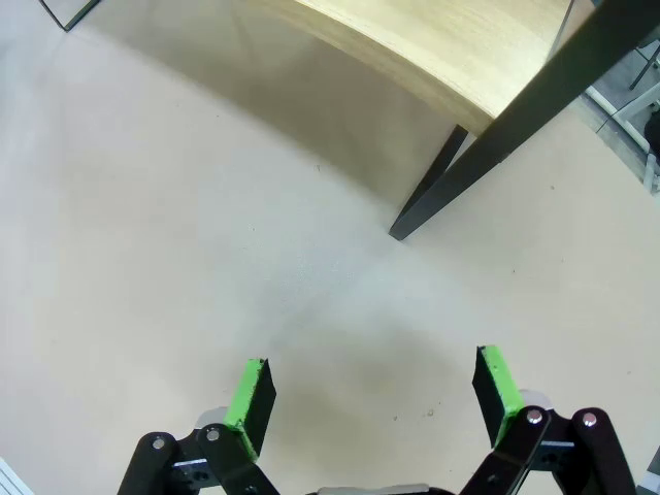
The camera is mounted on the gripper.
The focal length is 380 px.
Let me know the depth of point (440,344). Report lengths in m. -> It's about 0.215 metres away.
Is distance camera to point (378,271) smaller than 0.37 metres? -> yep
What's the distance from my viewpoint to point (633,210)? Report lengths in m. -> It's 0.227 metres away.
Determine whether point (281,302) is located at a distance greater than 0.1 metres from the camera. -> yep
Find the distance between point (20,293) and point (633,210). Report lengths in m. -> It comes to 0.487 metres.
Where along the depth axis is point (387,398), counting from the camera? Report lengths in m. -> Somewhere near 0.210 metres.
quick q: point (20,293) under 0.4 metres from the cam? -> yep
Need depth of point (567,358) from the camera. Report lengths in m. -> Roughly 0.212 metres from the viewpoint.
